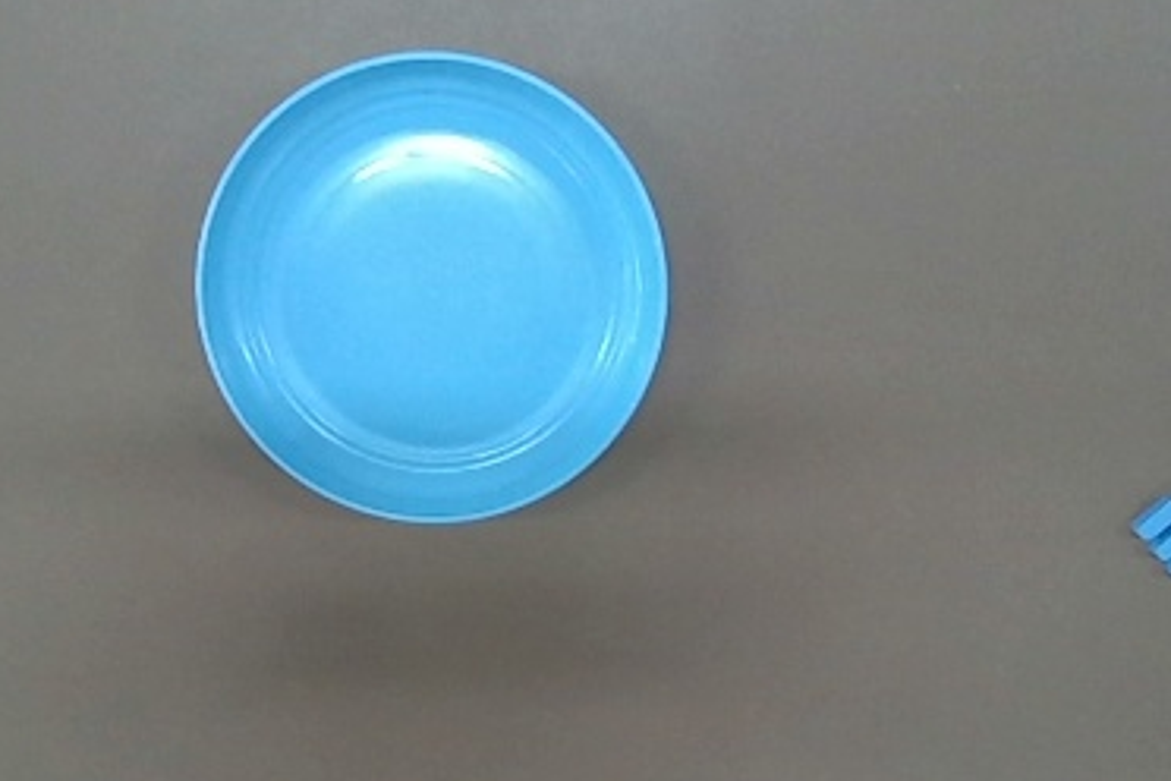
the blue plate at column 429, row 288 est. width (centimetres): 19.8
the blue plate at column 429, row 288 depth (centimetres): 53.1
